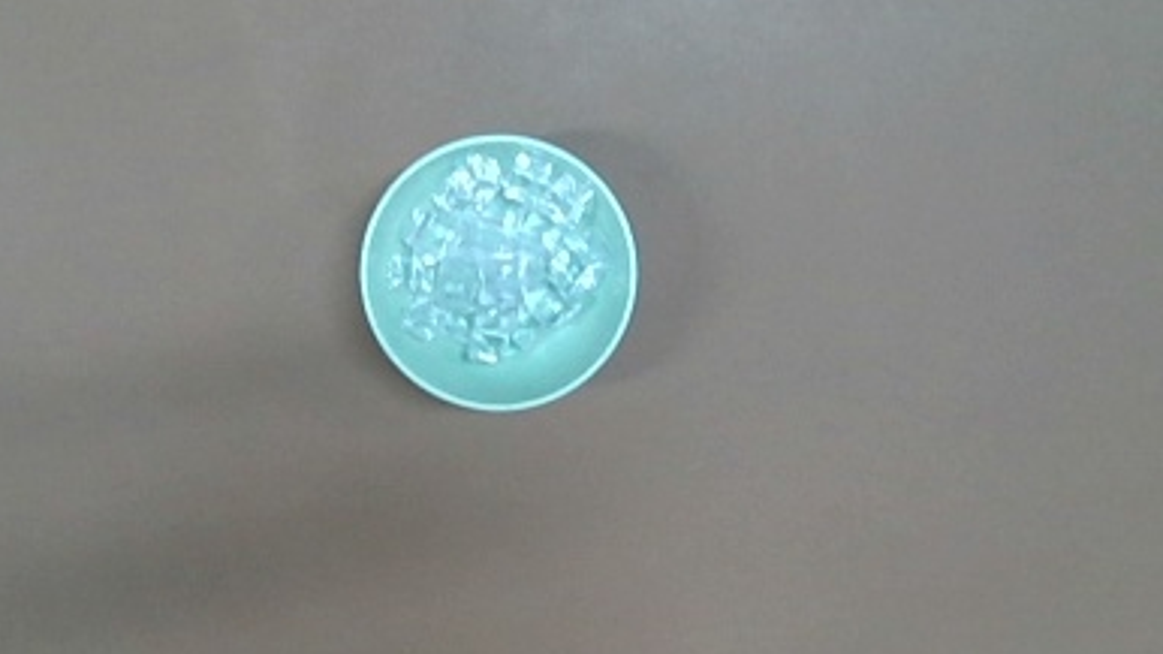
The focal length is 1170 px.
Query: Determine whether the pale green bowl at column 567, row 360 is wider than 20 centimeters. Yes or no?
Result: no
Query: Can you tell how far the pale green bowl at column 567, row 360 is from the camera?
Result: 596 millimeters
